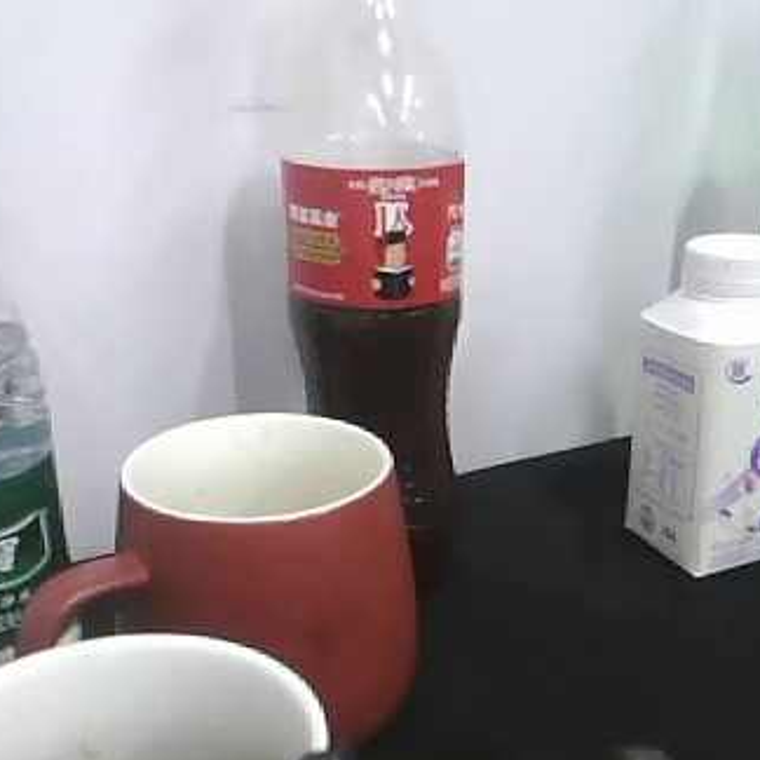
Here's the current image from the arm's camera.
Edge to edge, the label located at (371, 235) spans 6 cm.
